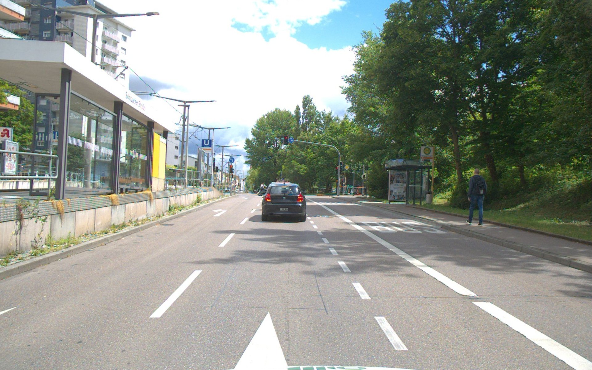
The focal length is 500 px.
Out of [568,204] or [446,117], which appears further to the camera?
[446,117]

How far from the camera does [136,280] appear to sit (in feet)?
24.8

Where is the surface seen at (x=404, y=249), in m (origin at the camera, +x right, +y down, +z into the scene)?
(2.43, 1.50, 11.61)

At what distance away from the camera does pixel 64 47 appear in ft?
33.8

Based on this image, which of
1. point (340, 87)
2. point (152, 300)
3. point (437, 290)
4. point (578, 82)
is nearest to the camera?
point (152, 300)

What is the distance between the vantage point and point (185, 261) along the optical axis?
937cm

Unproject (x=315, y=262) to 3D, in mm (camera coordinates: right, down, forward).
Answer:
(281, 1468, 9533)

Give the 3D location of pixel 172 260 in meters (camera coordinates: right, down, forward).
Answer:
(-2.44, 1.41, 9.45)

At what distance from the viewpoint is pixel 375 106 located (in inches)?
1546

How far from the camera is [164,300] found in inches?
252

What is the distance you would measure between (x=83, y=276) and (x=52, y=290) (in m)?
0.91

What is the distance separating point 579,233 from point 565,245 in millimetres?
1929

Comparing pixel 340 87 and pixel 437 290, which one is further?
pixel 340 87

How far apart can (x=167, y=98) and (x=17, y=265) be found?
1868 inches

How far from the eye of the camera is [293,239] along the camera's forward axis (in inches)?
514

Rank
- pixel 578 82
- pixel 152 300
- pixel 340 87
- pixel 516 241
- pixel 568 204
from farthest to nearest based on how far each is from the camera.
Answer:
pixel 340 87, pixel 568 204, pixel 578 82, pixel 516 241, pixel 152 300

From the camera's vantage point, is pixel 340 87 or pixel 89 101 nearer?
pixel 89 101

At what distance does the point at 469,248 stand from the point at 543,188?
55.8 feet

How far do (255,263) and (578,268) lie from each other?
6.09 metres

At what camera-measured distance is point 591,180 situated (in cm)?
2318

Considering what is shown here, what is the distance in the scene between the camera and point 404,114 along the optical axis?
28970 mm

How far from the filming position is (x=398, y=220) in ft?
66.0

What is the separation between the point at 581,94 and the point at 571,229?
5.03 m
